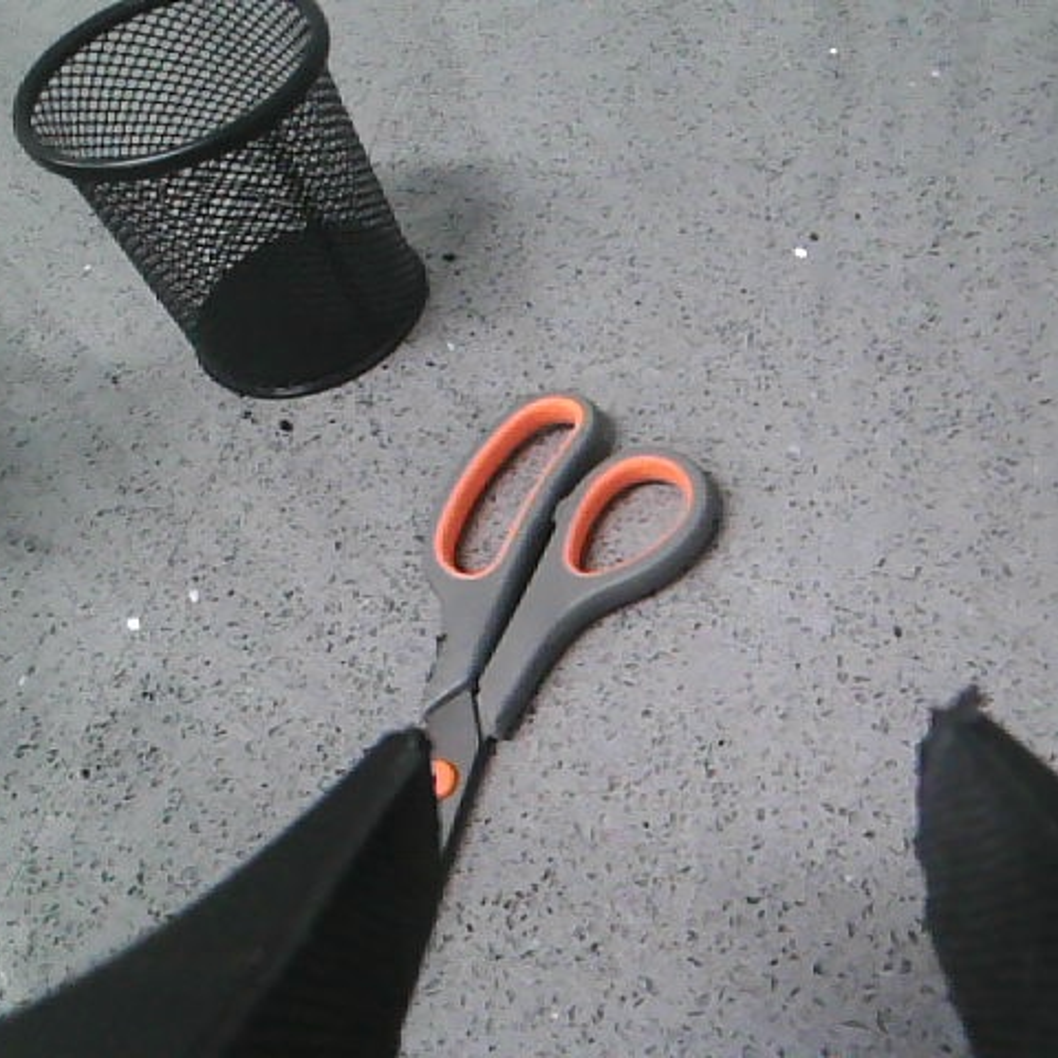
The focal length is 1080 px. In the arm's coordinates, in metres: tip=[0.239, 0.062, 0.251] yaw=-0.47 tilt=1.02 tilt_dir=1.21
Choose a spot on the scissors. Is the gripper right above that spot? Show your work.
Scissors: pixel (512, 611)
Going straight down, the gripper lands at: (817, 1052)
Offset right in the picture ~ -0.069 m
Offset up in the picture ~ 0.109 m
Picture right, in the arm's axes = (cos(yaw), sin(yaw)) = (cos(-0.47), sin(-0.47)) = (0.892, -0.453)
Picture up, in the arm's axes = (-sin(yaw), cos(yaw)) = (0.453, 0.892)
Move = offset right * picture right + offset up * picture up = -0.069 * (0.892, -0.453) + 0.109 * (0.453, 0.892) = (-0.012, 0.128) m
New position = tip + move = (0.239, 0.062) + (-0.012, 0.128) = (0.227, 0.190) m
Distance to move = sqrt((-0.012)**2 + 0.128**2) = 0.129 m
Lined up (within 0.02 m)? 0.129 >= 0.02, so no
